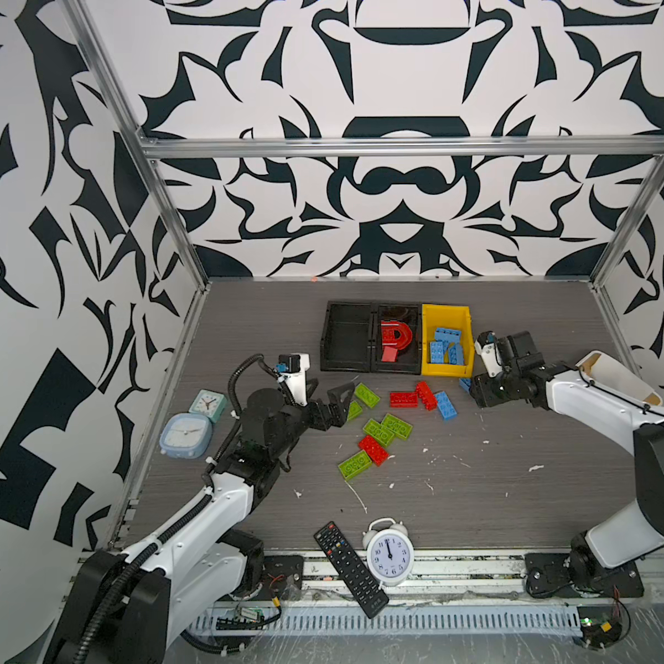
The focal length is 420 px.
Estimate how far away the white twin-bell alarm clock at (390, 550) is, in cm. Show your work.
Edge pixels: (366, 556), (413, 544)
Actual size: about 8.8 cm
Size in pixels = sqrt((413 - 366)^2 + (556 - 544)^2) = 49 px
Distance = focal length * actual size / size in pixels = 420 * 8.8 / 49 = 75.4 cm
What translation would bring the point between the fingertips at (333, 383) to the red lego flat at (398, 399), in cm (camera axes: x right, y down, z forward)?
13.5, 5.9, 14.6
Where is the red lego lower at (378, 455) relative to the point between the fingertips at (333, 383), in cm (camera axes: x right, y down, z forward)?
8.9, 16.0, 5.5
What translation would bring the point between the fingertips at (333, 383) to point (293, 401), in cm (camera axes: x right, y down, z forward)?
-6.2, 2.1, -8.7
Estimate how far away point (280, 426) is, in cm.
66.0
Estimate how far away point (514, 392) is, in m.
0.771
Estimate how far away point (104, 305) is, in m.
0.859
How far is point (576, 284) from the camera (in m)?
1.274
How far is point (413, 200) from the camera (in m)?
1.090
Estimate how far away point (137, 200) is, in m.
1.003
